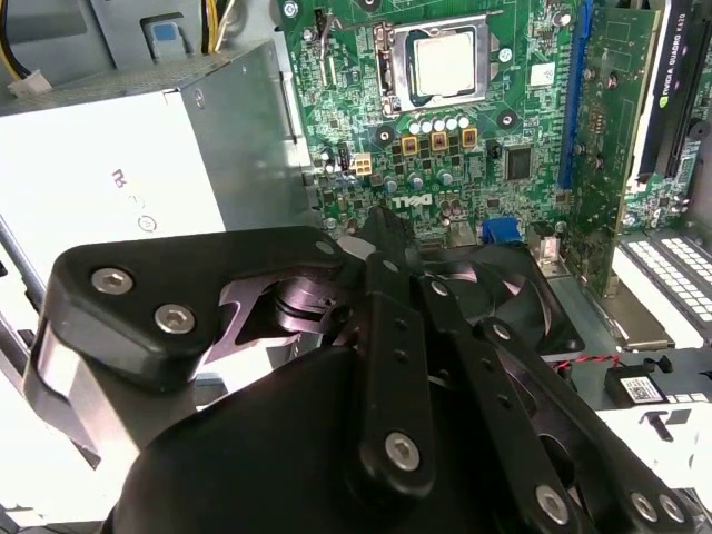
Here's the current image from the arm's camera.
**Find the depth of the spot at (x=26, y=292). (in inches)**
6.4

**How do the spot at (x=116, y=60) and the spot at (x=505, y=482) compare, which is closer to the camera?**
spot at (x=505, y=482)

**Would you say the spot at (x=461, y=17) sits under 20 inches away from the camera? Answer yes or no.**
yes

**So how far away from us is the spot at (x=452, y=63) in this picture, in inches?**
9.6

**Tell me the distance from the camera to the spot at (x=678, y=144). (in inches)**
10.3

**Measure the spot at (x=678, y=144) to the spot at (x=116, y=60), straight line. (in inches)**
13.4

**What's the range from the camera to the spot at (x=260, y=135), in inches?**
8.3

